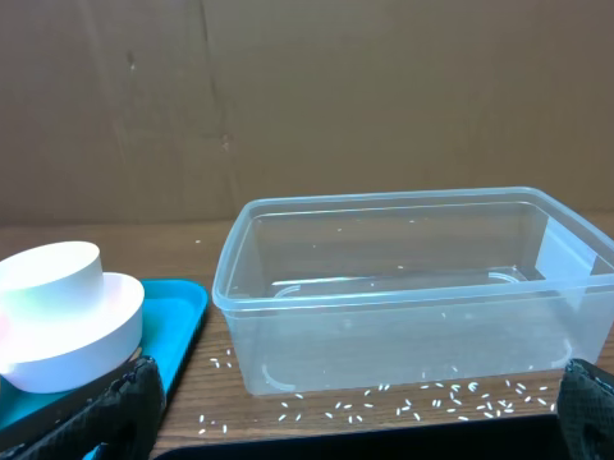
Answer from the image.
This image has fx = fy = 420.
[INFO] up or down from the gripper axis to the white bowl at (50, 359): down
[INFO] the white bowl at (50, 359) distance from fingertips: 301 mm
